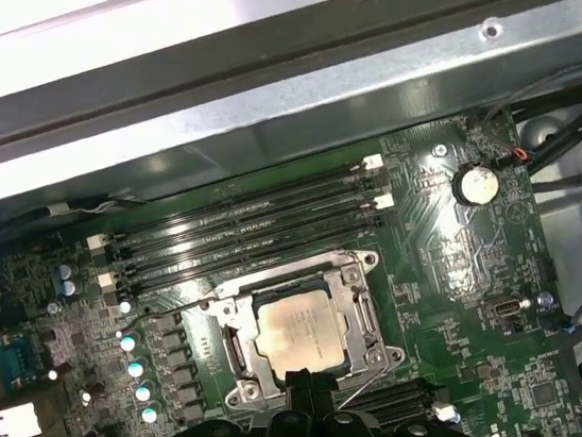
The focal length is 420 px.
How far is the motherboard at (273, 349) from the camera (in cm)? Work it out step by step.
True size ≈ 28.6 cm
Opposite edges: (65, 396), (555, 287)
Size in the image = √((555 − 65)² + (396 − 287)²) = 502 px
Depth = focal length × true size ÷ size in the image = 420 × 28.6 ÷ 502 = 23.9 cm
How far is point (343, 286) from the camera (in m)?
0.228
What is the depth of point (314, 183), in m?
0.230
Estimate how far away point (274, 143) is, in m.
0.170
